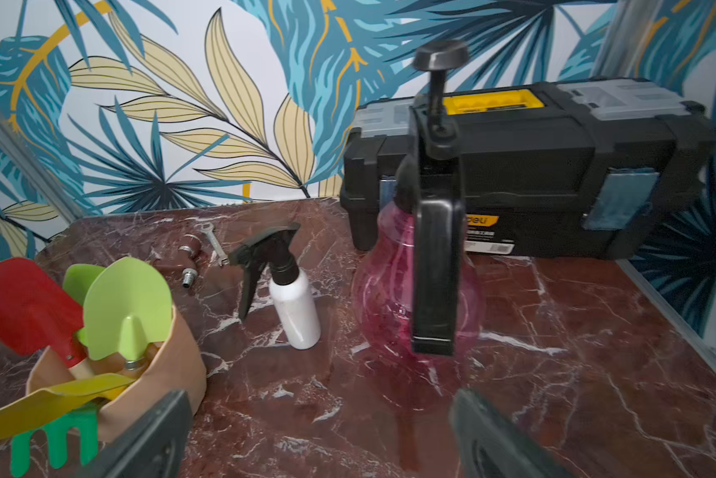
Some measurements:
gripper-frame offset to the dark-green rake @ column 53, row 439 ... Left: 22.0 cm, then down: 14.8 cm, then forward: 7.4 cm
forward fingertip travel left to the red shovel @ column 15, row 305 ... 14.7 cm
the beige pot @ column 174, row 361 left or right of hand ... Left
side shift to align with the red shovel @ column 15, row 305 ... Left: 29.0 cm
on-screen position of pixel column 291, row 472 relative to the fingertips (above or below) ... Below
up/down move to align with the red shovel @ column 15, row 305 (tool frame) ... Down: 7.8 cm
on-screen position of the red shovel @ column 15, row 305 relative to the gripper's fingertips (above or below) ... Above
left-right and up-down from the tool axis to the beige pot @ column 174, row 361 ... Left: 14.9 cm, then down: 13.8 cm
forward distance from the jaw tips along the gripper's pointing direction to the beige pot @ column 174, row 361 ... 14.0 cm
